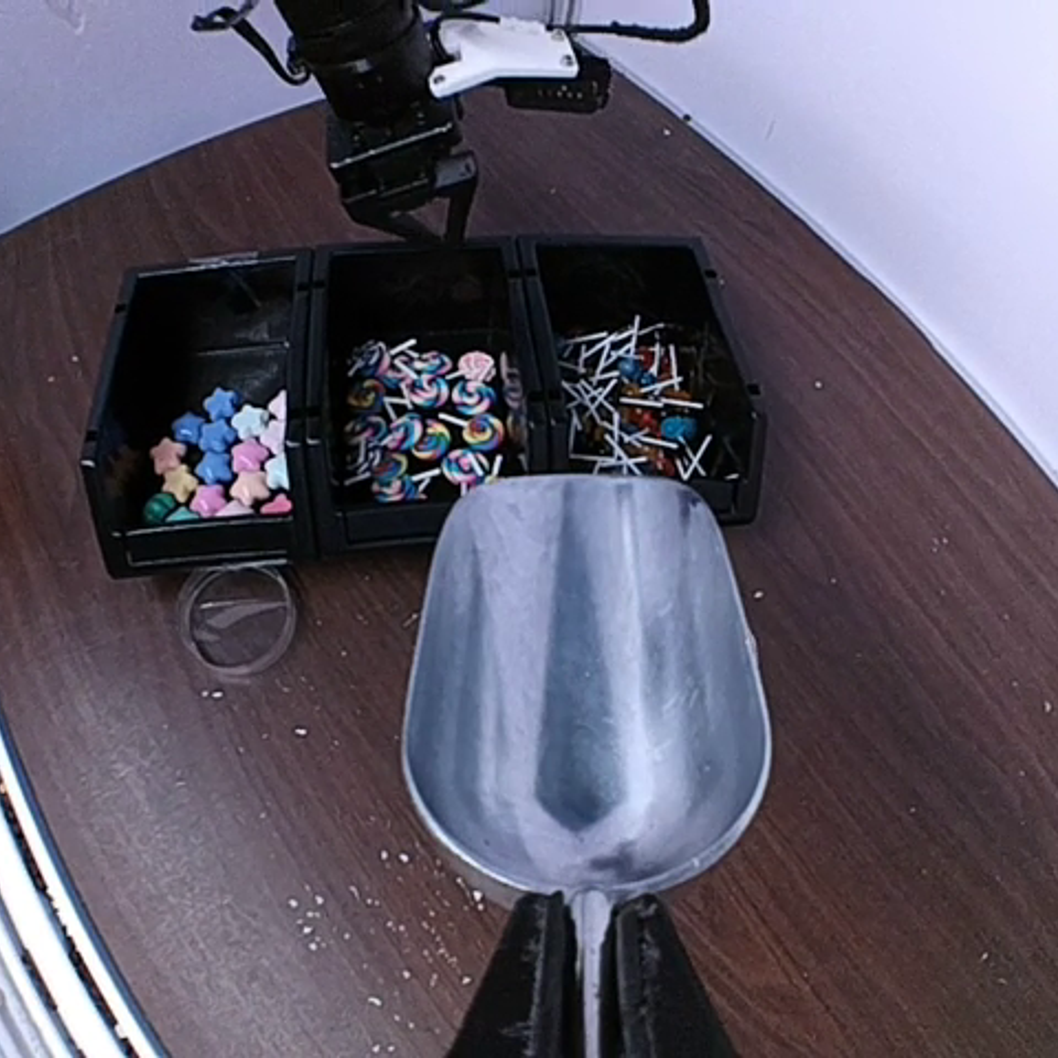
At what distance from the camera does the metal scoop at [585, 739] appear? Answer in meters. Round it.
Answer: It's about 0.12m away.
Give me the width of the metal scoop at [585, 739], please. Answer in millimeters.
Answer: I'd put it at 56mm.
